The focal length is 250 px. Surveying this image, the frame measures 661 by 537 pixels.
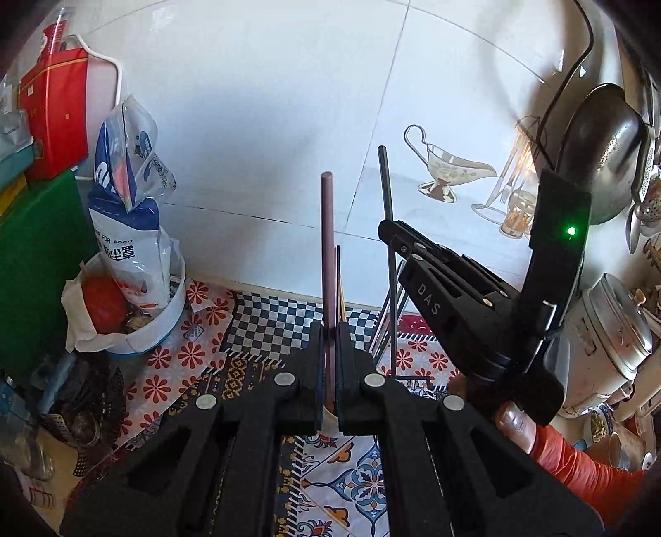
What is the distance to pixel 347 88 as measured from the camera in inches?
8.43

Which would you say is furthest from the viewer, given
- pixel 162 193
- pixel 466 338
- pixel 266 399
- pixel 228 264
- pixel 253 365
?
pixel 228 264

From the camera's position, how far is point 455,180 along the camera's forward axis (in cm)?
27.3

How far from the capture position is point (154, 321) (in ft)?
0.802

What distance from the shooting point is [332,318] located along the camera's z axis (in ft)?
0.402

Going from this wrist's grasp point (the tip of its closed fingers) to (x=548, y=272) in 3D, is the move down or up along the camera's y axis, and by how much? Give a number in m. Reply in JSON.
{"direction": "up", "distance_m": 0.032}

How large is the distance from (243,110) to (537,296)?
300mm

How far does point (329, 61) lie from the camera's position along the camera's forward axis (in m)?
0.195

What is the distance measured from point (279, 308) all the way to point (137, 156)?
31.2 cm

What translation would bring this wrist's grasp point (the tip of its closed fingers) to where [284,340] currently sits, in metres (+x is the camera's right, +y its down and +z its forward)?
(-0.073, 0.083, 0.255)

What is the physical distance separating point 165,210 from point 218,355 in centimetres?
23.0

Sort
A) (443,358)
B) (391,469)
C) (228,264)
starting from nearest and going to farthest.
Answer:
(391,469)
(228,264)
(443,358)

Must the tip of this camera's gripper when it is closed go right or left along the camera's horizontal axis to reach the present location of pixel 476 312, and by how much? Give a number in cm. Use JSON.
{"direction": "right", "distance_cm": 7.2}

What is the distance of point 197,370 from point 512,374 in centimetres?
34.8

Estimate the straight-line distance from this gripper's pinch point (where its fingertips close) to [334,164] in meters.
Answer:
0.206

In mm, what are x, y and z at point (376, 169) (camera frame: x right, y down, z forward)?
(53, -111, 274)

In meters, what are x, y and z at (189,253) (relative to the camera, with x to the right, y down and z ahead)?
(-0.225, -0.021, 0.360)

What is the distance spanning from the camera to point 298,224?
326mm

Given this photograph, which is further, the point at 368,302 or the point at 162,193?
the point at 368,302

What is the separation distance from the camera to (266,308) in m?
0.414

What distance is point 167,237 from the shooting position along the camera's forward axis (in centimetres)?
23.9

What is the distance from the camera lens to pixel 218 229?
1.094 ft

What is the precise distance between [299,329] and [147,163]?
327 mm

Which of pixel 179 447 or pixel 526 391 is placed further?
pixel 526 391

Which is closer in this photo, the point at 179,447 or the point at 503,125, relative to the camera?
the point at 179,447

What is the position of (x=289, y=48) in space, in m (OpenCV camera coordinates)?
(-0.042, -0.219, 0.185)

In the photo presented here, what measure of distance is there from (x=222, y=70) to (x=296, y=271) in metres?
0.293
